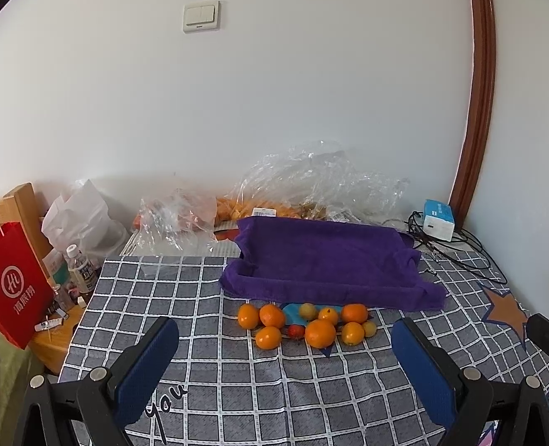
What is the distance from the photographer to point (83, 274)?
453mm

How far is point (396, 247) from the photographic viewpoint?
1.665ft

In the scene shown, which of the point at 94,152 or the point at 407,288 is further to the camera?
the point at 94,152

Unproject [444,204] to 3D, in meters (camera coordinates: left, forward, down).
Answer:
(-0.521, 0.662, -0.070)

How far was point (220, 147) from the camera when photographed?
24.62 inches

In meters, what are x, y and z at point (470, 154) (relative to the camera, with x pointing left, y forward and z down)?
(-0.605, 0.605, -0.231)

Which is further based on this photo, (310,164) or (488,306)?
(310,164)

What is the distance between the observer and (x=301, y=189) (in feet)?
2.085

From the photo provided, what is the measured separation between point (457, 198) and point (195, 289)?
0.808 m

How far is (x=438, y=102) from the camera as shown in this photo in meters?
0.575

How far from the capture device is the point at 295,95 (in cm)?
57.5

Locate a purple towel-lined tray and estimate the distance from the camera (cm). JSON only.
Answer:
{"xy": [323, 261], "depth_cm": 48.5}

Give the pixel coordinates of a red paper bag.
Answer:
[7,286]

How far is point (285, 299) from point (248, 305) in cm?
6.4

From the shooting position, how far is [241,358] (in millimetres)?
304

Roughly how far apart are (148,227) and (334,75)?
55.9 cm

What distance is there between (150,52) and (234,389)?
0.735 metres

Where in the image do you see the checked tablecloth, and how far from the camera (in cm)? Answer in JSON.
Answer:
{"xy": [273, 406], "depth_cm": 24.1}

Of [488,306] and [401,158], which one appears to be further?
[401,158]

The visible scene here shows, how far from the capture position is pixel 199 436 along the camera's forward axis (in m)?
0.202
